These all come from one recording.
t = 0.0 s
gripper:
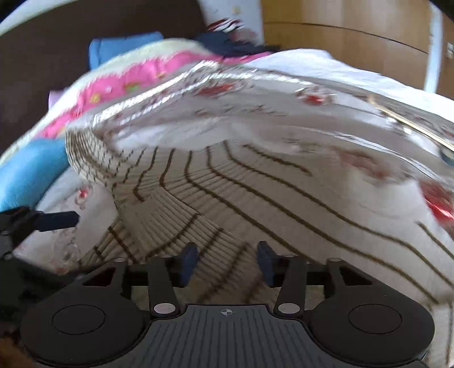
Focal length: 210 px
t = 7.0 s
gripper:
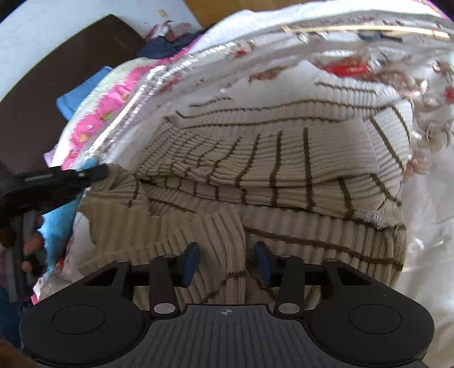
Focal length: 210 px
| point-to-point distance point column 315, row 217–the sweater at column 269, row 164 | 64 mm |
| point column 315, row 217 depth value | 153 mm |
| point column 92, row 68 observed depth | 861 mm |
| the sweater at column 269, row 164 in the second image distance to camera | 188 mm |
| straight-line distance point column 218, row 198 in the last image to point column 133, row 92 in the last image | 822 mm |
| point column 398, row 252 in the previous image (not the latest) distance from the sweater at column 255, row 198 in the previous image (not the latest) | 156 mm |
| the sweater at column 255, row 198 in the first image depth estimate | 213 mm |
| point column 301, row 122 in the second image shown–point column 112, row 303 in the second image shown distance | 229 mm |
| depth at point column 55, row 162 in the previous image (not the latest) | 303 mm |
